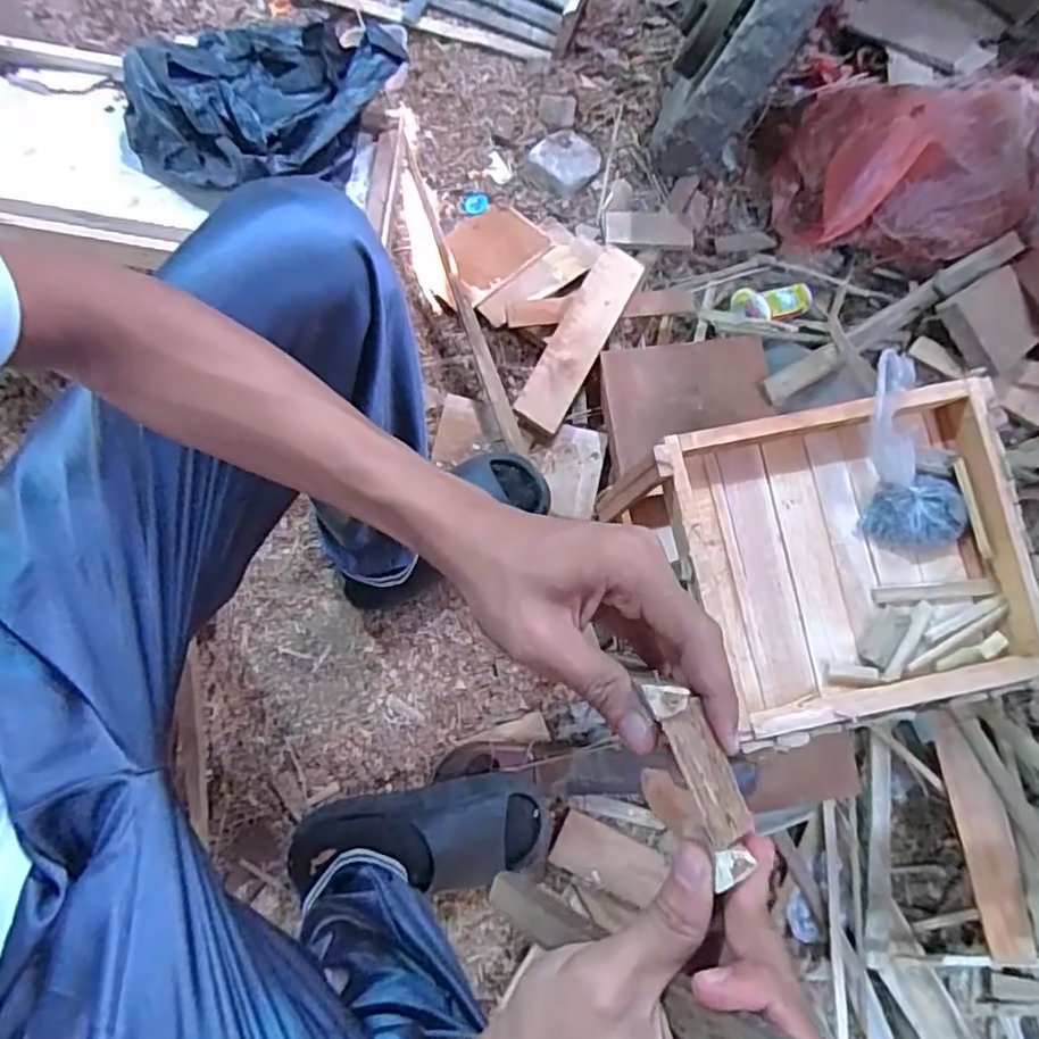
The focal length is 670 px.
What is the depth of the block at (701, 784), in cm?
23.9
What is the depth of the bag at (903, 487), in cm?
52.4
